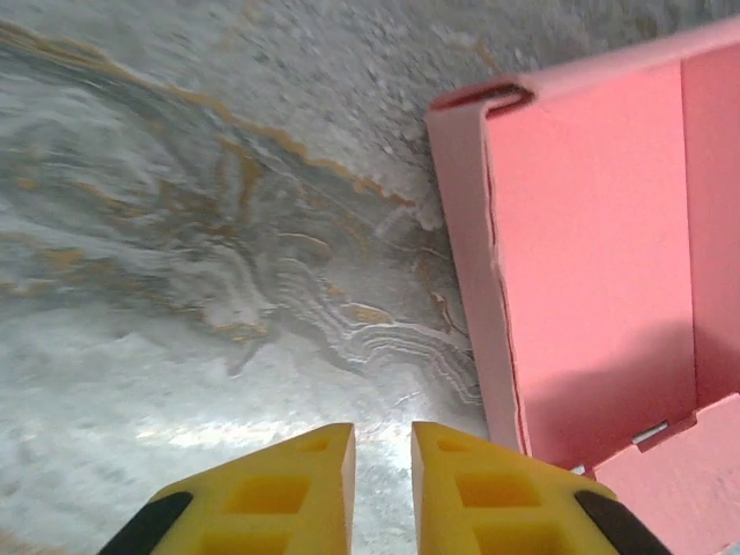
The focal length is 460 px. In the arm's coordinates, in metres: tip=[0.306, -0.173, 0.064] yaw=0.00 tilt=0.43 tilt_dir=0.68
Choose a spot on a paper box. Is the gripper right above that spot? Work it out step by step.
Paper box: at (590, 172)
Going straight down, the gripper lands at: (327, 365)
Offset right in the picture ~ 0.092 m
Offset up in the picture ~ 0.059 m
Picture right, in the arm's axes = (cos(yaw), sin(yaw)) = (cos(0.00), sin(0.00)) = (1.000, 0.000)
Picture up, in the arm's axes = (-sin(yaw), cos(yaw)) = (0.000, 1.000)
Move = offset right * picture right + offset up * picture up = 0.092 * (1.000, 0.000) + 0.059 * (0.000, 1.000) = (0.092, 0.059) m
New position = tip + move = (0.306, -0.173) + (0.092, 0.059) = (0.398, -0.114) m
Distance to move = sqrt(0.092**2 + 0.059**2) = 0.109 m
Lined up (within 0.02 m)? 0.109 >= 0.02, so no
